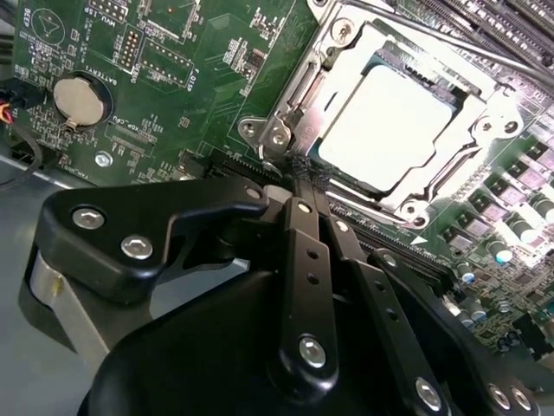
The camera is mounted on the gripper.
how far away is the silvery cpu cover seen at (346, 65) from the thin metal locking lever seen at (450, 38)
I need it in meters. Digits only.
0.039
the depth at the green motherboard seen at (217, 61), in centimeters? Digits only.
13.3
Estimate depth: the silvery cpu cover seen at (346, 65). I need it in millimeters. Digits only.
125
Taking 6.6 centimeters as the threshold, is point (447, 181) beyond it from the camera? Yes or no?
Yes.
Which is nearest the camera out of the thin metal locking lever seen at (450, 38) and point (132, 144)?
thin metal locking lever seen at (450, 38)
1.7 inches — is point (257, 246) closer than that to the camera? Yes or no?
No.
